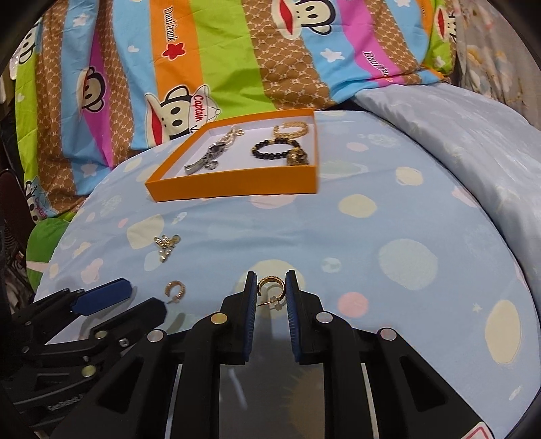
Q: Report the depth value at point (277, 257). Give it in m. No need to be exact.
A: 0.16 metres.
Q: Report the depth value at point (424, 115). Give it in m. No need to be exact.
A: 0.25 metres.
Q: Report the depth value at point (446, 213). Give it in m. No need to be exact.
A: 0.15 metres.
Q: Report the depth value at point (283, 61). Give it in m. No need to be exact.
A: 0.40 metres.
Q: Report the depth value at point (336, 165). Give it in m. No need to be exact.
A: 0.23 metres.
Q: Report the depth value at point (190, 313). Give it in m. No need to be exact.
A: 0.14 metres.
